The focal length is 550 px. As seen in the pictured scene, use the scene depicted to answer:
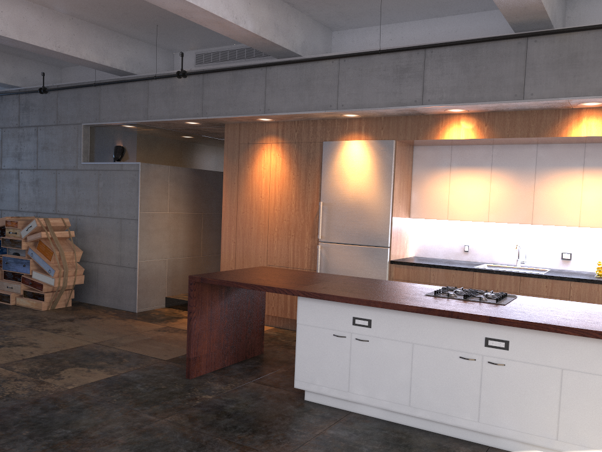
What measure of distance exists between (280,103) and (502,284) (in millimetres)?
3281

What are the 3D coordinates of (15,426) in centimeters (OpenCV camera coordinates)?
(-202, 142, 396)

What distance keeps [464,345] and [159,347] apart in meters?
3.63

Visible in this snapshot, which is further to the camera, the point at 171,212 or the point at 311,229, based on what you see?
the point at 171,212

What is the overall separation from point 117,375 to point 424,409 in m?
2.86

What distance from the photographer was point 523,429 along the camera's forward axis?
3635 mm

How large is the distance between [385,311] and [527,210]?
9.30 feet

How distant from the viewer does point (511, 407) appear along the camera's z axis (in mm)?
3678

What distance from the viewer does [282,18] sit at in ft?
21.1

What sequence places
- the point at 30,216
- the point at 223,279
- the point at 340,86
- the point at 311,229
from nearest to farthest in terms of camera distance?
the point at 223,279 → the point at 340,86 → the point at 311,229 → the point at 30,216

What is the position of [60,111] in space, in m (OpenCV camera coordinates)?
(-3.76, -1.78, 8.84)

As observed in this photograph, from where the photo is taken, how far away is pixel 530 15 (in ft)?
16.4

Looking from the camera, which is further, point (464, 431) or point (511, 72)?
point (511, 72)

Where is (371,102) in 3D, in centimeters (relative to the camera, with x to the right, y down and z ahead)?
(77, -134, 599)

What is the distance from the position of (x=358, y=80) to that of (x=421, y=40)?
129 cm

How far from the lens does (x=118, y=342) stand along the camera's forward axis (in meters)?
6.31

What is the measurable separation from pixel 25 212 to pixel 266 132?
469cm

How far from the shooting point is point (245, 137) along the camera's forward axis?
7.52 meters

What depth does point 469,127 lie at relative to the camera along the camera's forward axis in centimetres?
591

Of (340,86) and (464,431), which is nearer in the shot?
(464,431)

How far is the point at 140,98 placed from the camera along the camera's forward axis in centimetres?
788

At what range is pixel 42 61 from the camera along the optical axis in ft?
33.0

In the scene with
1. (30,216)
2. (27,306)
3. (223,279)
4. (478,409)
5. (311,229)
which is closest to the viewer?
(478,409)
